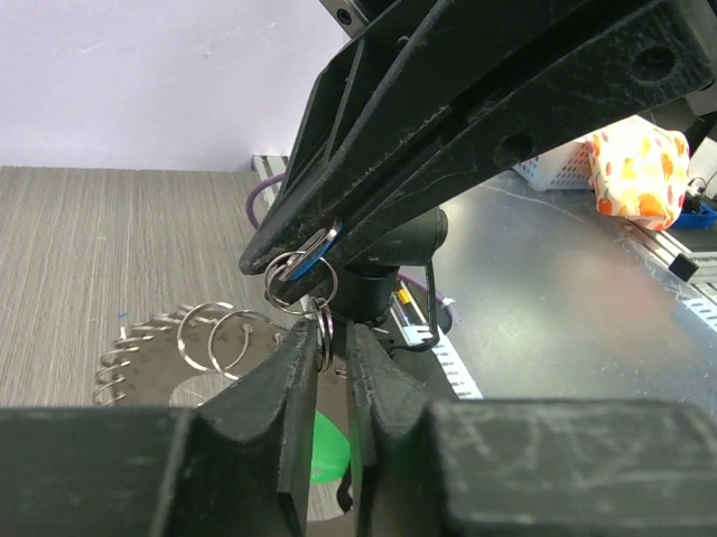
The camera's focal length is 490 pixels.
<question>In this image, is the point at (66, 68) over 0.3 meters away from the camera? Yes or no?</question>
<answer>yes</answer>
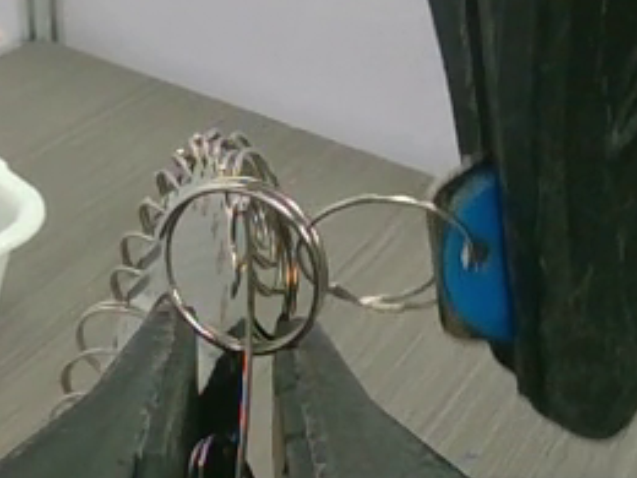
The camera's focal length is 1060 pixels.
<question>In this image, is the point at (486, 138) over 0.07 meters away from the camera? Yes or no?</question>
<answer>yes</answer>
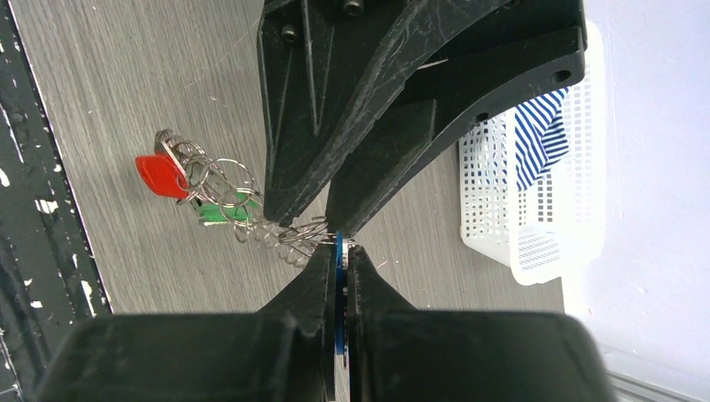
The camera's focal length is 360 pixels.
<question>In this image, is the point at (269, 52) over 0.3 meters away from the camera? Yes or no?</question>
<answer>no</answer>
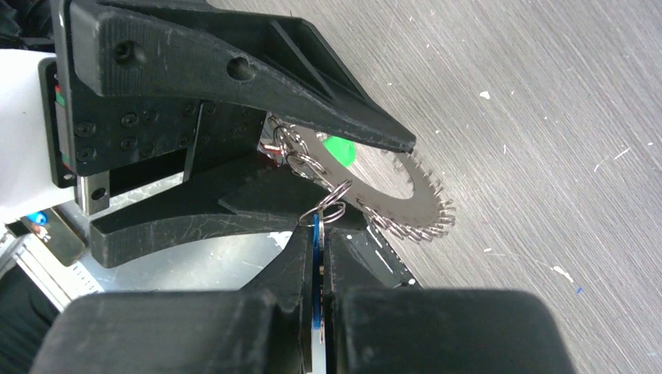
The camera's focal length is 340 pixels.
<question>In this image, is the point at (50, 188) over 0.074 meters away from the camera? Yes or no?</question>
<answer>yes</answer>
